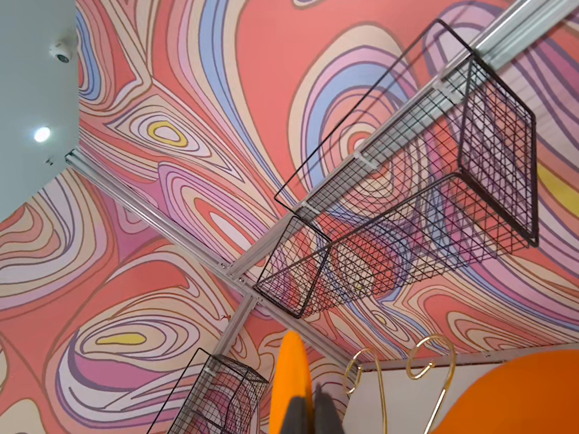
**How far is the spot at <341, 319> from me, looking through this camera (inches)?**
35.2

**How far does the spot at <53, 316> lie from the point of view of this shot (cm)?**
77.4

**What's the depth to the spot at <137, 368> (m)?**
0.806

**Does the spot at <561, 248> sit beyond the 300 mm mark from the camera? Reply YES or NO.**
YES

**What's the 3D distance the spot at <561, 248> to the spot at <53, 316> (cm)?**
95.8

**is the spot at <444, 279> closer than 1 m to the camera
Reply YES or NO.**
YES

